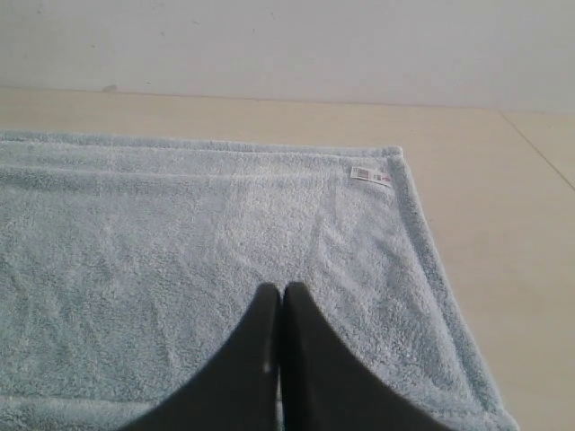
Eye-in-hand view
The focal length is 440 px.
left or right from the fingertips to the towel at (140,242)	left
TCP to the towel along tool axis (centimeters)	25.3
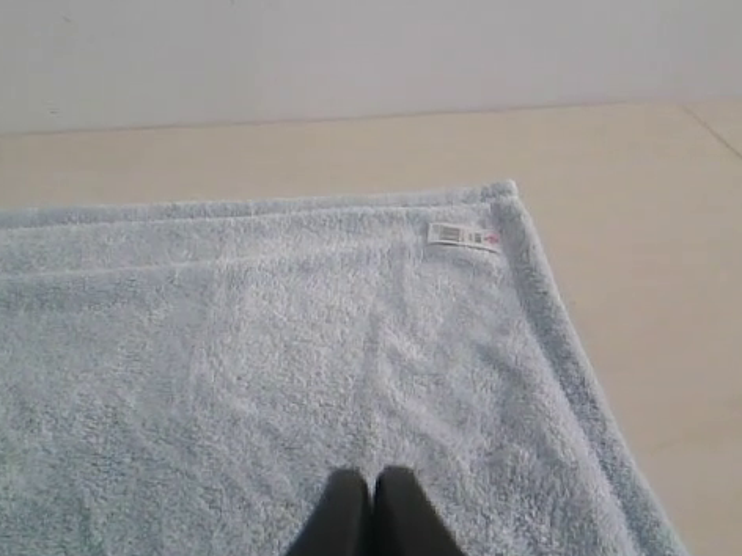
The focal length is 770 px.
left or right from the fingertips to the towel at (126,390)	left
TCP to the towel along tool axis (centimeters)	24.4
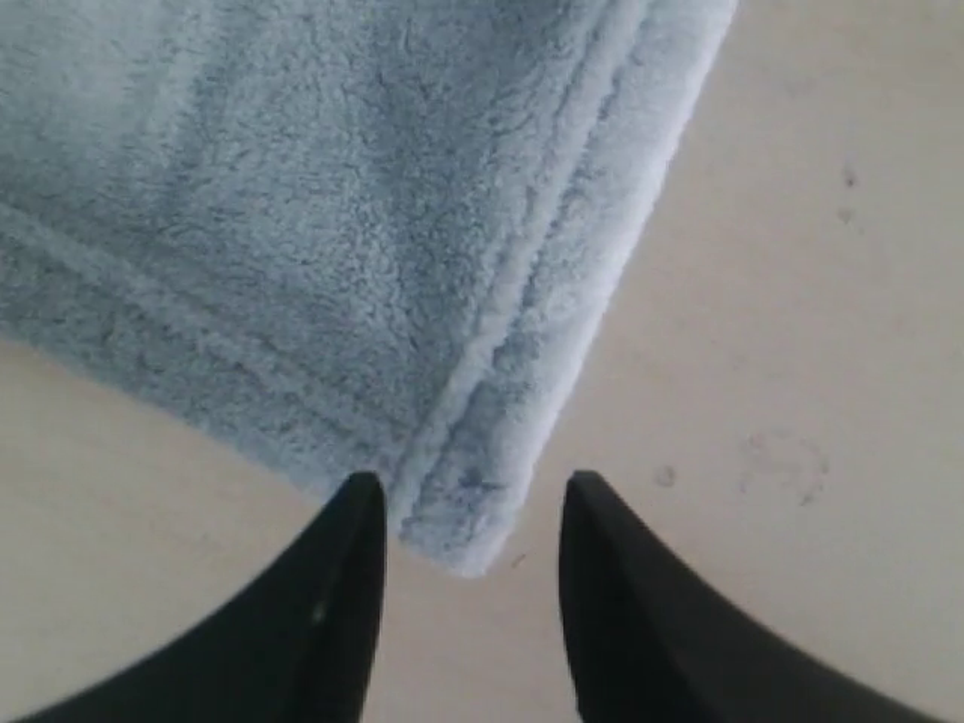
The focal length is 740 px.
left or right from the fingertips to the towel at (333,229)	left
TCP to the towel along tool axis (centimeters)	3.2
